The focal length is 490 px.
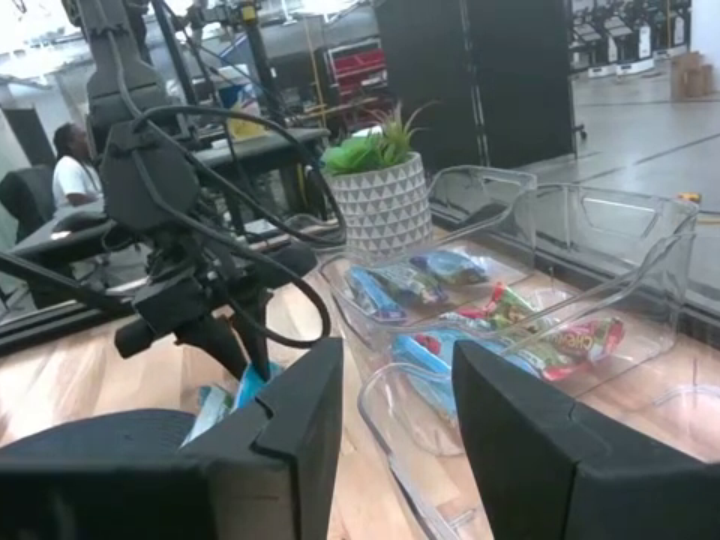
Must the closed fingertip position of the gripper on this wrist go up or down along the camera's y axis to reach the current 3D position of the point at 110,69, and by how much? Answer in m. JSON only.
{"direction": "up", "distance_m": 0.195}

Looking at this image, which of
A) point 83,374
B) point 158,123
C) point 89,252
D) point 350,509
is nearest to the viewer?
point 350,509

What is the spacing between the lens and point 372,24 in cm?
472.2

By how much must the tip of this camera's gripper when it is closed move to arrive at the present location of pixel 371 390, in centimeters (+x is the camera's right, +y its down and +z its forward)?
(0.1, 8.1, 29.7)

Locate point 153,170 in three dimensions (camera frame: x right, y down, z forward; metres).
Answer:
(-0.144, -0.070, 0.337)

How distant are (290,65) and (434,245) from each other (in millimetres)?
4732

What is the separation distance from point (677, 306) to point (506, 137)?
15.409 feet

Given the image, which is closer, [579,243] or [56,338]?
[579,243]

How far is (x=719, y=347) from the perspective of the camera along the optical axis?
36.3 cm

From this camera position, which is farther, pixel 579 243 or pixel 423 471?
pixel 579 243

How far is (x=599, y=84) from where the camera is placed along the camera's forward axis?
4872mm

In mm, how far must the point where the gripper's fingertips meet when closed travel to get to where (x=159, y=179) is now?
284

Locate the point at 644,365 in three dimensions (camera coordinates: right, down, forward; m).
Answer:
(0.211, 0.071, 0.363)

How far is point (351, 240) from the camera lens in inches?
27.42

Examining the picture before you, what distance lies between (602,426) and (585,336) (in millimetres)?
340

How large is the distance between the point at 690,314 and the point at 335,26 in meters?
5.009

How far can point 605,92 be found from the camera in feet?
16.139

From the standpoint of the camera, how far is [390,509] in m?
0.293

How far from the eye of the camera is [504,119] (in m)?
4.697

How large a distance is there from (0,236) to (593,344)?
428.6cm

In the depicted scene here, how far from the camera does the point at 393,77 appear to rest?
482.0cm

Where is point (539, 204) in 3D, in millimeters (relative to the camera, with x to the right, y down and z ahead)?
(197, -72, 539)

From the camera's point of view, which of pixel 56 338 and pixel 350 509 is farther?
pixel 56 338

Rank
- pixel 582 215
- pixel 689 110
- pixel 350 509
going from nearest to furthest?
1. pixel 350 509
2. pixel 582 215
3. pixel 689 110

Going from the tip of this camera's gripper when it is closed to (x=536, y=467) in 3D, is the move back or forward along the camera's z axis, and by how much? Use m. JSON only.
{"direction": "back", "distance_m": 0.041}

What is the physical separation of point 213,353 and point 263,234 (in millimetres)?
413

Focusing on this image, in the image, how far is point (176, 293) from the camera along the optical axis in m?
0.372
